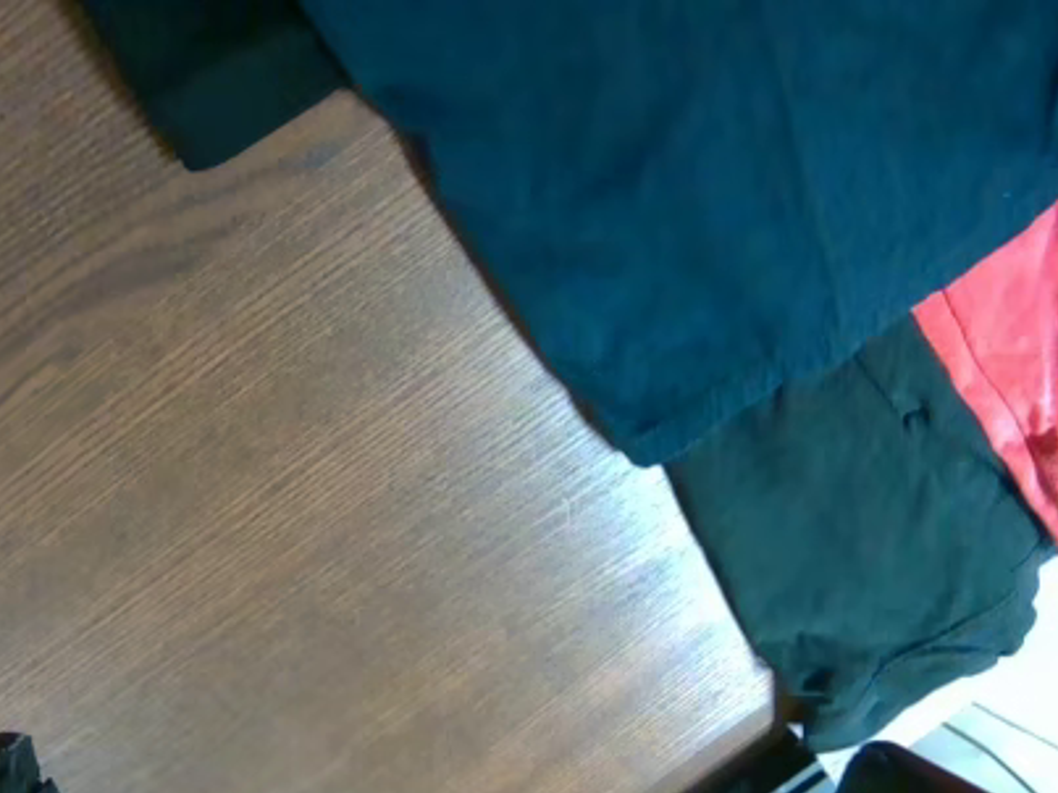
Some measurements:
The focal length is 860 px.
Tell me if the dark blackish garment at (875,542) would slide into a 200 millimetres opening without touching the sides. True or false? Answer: True
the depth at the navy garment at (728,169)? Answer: Approx. 259 millimetres
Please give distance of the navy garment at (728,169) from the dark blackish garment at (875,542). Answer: Approx. 169 millimetres
